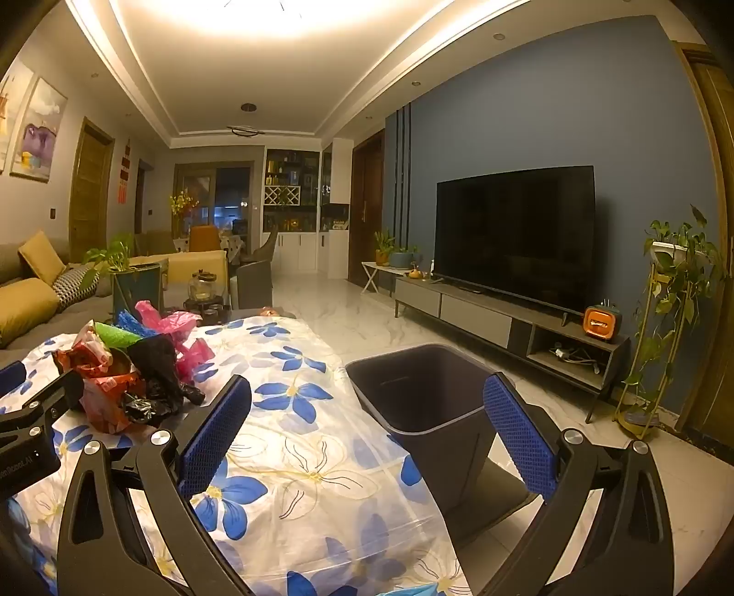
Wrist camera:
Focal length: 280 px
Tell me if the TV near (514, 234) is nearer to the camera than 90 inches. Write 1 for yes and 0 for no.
1
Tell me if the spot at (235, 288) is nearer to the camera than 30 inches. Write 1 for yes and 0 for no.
0
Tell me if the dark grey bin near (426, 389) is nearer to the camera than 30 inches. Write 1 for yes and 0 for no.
1
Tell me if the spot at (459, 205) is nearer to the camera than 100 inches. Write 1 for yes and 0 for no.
1
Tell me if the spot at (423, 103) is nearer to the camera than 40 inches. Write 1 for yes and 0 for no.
0
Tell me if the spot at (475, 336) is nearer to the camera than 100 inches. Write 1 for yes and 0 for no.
1
